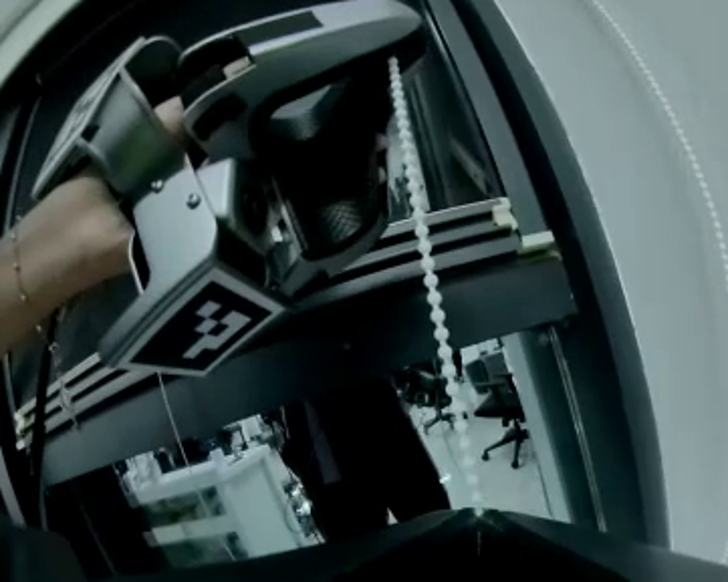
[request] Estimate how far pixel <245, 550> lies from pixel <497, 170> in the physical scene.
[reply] 193.9 cm
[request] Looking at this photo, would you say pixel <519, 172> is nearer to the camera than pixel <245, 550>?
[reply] yes
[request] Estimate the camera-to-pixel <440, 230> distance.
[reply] 29.6 cm
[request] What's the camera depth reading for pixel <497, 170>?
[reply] 29.8 cm
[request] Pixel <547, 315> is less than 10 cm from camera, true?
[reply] no
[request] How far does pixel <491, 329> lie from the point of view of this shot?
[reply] 27.5 cm
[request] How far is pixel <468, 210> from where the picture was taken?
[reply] 29.5 cm
